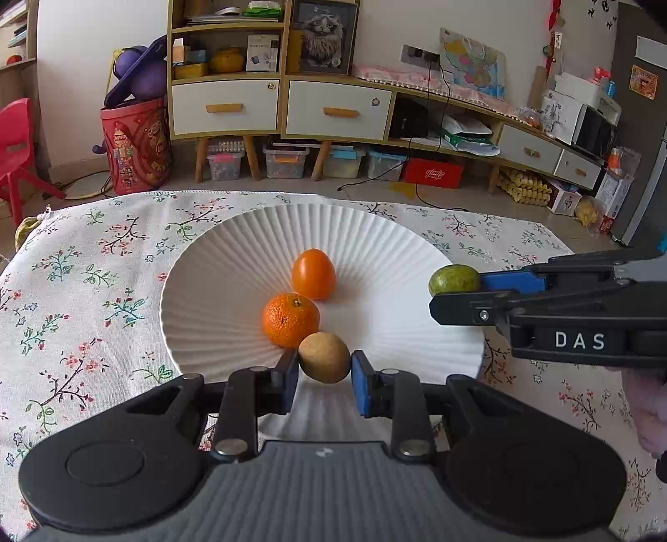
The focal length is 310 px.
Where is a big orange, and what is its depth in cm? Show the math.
Pixel: (290, 317)
Edges: (268, 336), (311, 301)
Size in the image = sqrt((311 - 268)**2 + (336 - 301)**2) = 55 px
Actual size ~ 3.5 cm
Distance from the camera = focal length * actual size / size in the image = 310 * 3.5 / 55 = 19.7 cm
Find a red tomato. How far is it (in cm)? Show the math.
Pixel: (313, 273)
Edges: (292, 274), (335, 274)
Size in the image = 335 - 292 = 43 px
Actual size ~ 3.2 cm
Distance from the camera = focal length * actual size / size in the image = 310 * 3.2 / 43 = 23.1 cm
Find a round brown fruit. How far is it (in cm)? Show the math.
Pixel: (325, 354)
Edges: (321, 331), (329, 383)
Size in the image = sqrt((329 - 321)**2 + (383 - 331)**2) = 53 px
Actual size ~ 2.6 cm
Distance from the camera = focal length * actual size / size in the image = 310 * 2.6 / 53 = 15.2 cm
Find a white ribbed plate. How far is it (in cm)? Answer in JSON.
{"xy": [221, 283], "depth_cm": 20.9}
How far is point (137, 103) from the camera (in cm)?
78.1
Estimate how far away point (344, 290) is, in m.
0.24
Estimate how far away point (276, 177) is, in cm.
113.9
